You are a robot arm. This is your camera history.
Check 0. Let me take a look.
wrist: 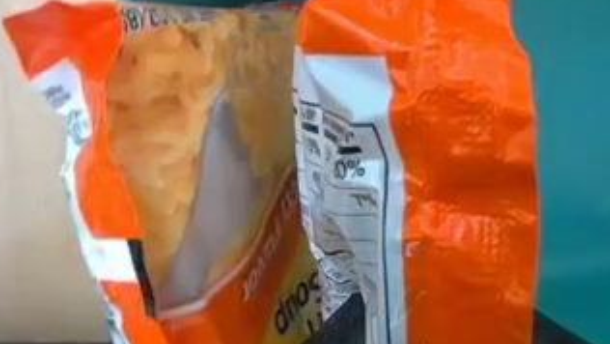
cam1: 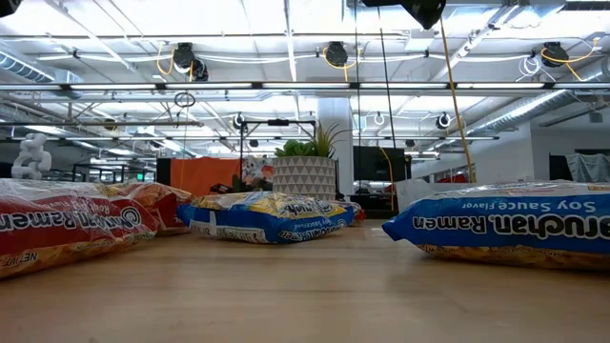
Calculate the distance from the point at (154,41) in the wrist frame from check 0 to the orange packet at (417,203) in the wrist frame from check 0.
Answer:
roughly 6.7 centimeters
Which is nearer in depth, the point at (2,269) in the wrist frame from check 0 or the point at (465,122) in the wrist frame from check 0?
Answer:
the point at (465,122) in the wrist frame from check 0
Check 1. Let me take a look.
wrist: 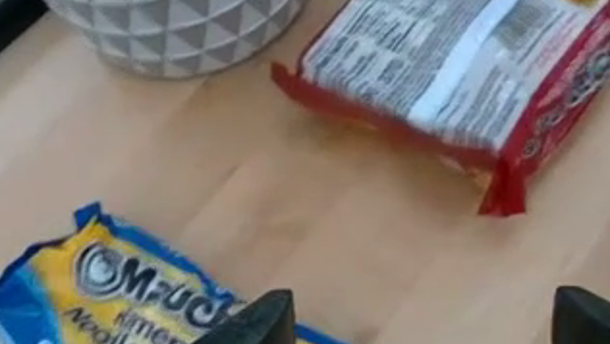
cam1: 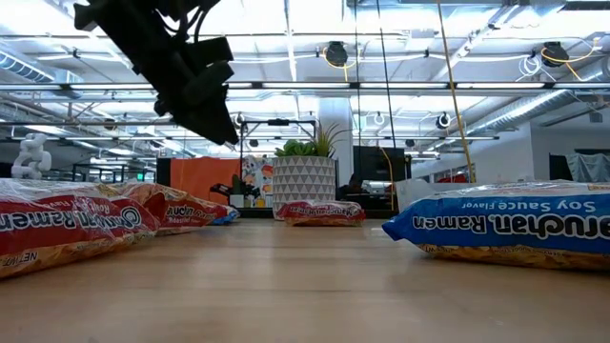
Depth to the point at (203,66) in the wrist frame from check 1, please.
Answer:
roughly 29.9 centimeters
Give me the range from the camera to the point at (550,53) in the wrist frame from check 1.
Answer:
roughly 23.0 centimeters
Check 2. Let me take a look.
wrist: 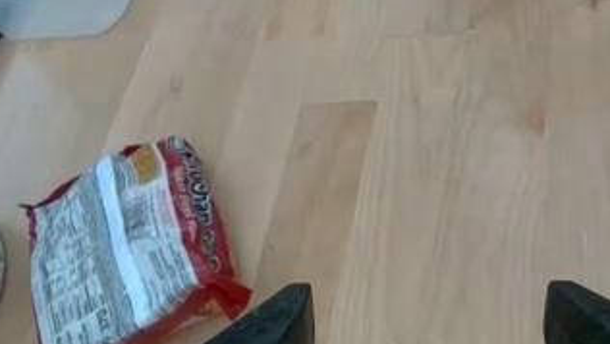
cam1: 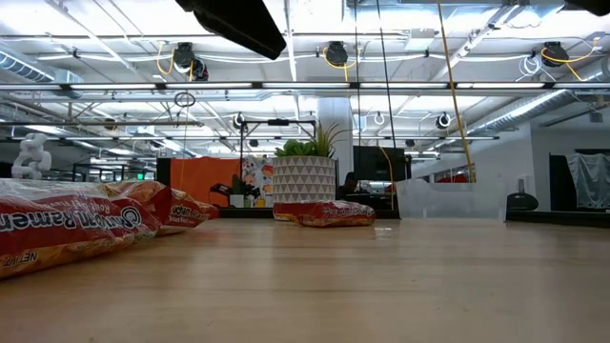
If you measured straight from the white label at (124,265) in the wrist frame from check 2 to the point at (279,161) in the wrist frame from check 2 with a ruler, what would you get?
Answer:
roughly 10.1 centimeters
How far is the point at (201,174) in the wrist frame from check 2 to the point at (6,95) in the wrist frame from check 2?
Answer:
roughly 23.2 centimeters
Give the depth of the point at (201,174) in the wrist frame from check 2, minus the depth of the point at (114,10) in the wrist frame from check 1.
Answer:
8.7 centimeters
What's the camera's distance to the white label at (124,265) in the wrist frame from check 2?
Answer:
roughly 32.1 centimeters
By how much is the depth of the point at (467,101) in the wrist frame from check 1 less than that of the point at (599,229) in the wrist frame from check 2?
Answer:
4.4 centimeters
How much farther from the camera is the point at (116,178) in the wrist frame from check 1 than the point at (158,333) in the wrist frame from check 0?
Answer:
17.7 centimeters
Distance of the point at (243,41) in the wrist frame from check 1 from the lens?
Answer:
roughly 29.4 centimeters
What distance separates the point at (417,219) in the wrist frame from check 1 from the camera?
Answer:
roughly 24.3 centimeters
